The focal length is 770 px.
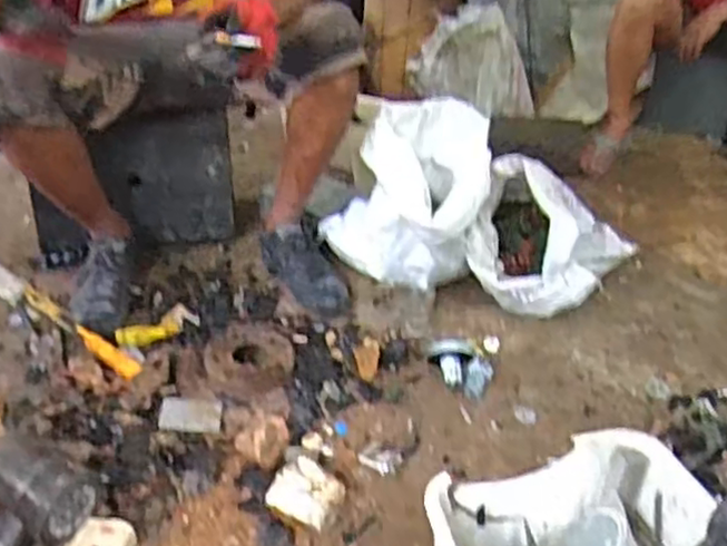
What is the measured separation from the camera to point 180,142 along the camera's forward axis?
5.059 ft

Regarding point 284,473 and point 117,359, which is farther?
point 117,359

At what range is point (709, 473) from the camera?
113.4cm

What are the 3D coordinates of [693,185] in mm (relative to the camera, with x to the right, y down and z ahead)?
(825, -219, 1908)

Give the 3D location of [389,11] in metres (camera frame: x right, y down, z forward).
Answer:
(0.075, -0.761, 2.238)

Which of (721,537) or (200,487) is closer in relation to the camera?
(721,537)

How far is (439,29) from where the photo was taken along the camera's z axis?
2.04 metres

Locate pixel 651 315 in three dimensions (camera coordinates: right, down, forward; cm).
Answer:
(56.9, 8.5, 150.6)

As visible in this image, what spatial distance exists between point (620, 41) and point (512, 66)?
0.910ft

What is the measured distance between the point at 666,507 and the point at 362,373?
0.58m

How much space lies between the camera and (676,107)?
7.173 ft

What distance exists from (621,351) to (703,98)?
3.483 ft

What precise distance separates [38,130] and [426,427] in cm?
76.4

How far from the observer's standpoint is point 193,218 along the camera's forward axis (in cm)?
161.9

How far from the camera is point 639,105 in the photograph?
7.015 feet

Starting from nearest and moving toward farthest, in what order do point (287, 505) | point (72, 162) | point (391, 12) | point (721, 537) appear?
1. point (721, 537)
2. point (287, 505)
3. point (72, 162)
4. point (391, 12)

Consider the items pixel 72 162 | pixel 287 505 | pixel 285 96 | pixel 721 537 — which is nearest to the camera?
pixel 721 537

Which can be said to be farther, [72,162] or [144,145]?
[144,145]

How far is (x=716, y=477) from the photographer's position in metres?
1.12

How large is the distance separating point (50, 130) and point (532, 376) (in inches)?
35.04

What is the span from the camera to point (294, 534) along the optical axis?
108.5 centimetres

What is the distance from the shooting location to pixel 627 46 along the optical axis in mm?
1925

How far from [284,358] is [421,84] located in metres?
1.04
